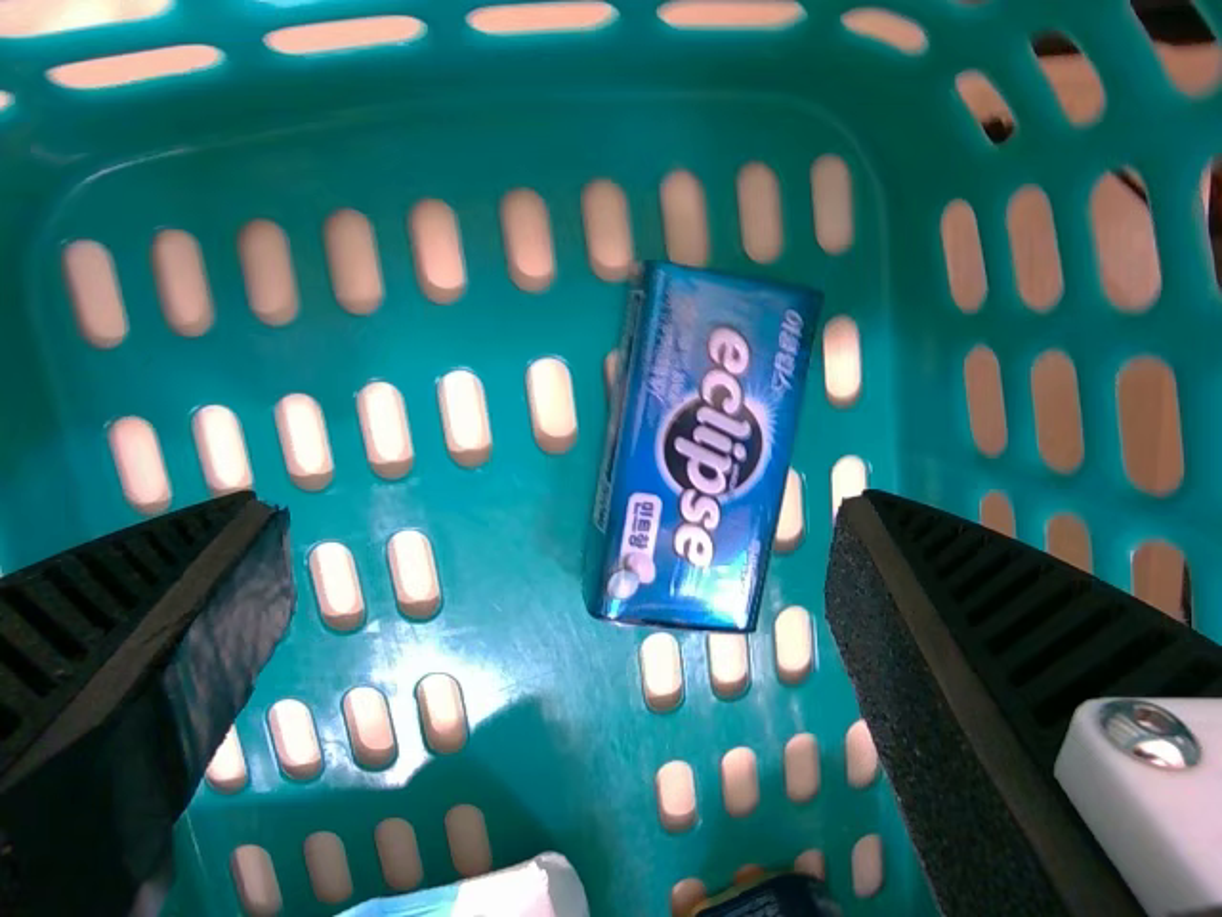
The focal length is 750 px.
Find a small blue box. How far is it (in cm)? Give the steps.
Location: (715, 348)
Endpoints: (661, 624), (730, 277)
Span in pixels = √((730 − 661)² + (624 − 277)²) = 354 px
True span ≈ 7.6 cm
Distance from the camera = focal length × true span ÷ span in pixels = 750 × 7.6 ÷ 354 = 16.1 cm
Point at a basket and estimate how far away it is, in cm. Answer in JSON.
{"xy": [319, 239], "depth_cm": 15.9}
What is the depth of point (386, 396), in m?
0.17
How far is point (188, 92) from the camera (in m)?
0.13
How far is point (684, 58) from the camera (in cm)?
14.7
